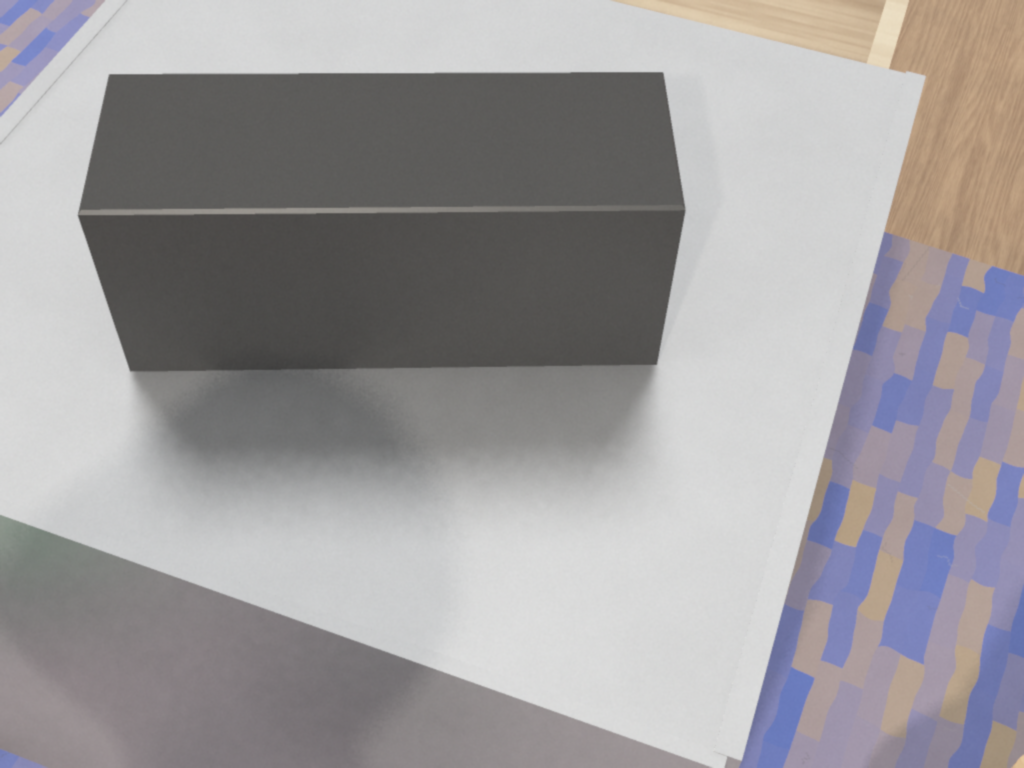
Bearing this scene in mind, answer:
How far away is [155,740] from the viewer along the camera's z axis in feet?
1.386

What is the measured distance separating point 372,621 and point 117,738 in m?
0.172

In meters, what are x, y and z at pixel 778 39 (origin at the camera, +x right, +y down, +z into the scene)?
(0.120, -0.155, 0.596)

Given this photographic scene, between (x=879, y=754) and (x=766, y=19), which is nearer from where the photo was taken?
(x=879, y=754)

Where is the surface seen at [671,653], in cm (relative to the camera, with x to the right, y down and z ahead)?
(3.7, 6.2, 30.5)

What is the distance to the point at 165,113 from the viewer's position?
0.322m

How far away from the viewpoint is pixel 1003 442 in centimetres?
60.2

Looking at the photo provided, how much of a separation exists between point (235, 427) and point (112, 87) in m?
0.090

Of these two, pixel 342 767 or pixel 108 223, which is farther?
pixel 342 767

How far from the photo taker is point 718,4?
610 mm

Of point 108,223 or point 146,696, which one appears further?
point 146,696

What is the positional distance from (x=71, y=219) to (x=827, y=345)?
0.714 ft

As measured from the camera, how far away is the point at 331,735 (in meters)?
0.360

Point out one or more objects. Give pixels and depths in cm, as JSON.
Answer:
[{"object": "block", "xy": [384, 219], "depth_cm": 30.7}]

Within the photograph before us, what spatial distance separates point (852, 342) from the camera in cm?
36.2

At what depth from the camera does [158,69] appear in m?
0.423

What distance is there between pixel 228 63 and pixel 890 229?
1.410 metres

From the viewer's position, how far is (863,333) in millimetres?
638
